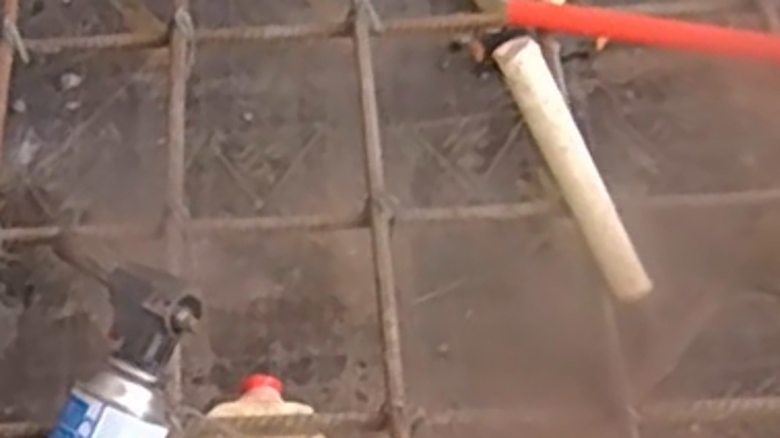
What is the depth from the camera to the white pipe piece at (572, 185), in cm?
75.9
